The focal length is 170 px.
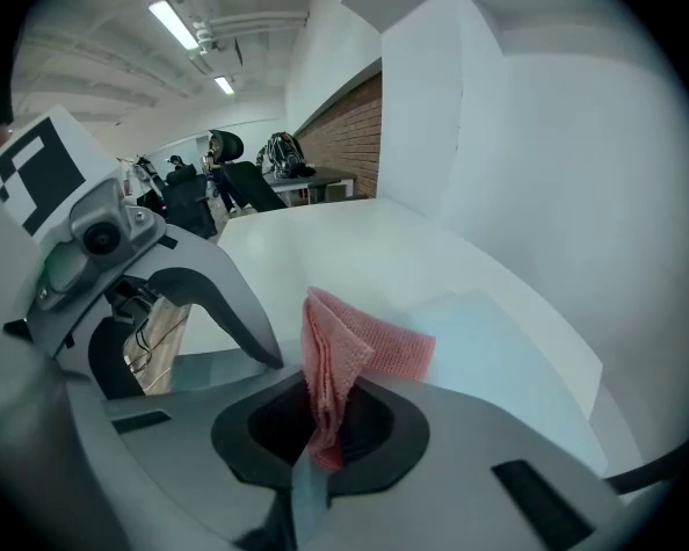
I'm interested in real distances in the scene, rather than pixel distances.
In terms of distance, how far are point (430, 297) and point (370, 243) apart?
0.179 m

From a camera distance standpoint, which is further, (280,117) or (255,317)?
(280,117)

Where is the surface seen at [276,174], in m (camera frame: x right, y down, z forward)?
(-0.582, -0.887, 1.333)

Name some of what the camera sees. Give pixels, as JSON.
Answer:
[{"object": "folded cloth", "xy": [336, 350]}, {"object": "sheet", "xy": [508, 362]}]

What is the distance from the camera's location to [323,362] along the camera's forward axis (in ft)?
0.324

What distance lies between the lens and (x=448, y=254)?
0.348m

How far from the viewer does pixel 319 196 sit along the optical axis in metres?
1.271

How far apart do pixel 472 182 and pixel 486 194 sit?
5.9 centimetres

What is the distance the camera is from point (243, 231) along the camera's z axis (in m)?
0.425

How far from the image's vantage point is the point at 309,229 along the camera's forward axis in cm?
42.8

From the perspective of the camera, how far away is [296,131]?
9.534 ft

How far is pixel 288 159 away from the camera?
1.332 metres

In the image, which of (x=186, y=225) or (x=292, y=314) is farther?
(x=186, y=225)

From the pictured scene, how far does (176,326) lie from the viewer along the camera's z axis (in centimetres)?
110.8

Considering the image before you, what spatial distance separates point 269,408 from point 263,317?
57mm

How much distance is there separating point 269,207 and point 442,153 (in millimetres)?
865

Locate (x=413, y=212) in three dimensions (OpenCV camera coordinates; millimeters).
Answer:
(236, -212, 559)

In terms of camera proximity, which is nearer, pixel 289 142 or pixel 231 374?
pixel 231 374
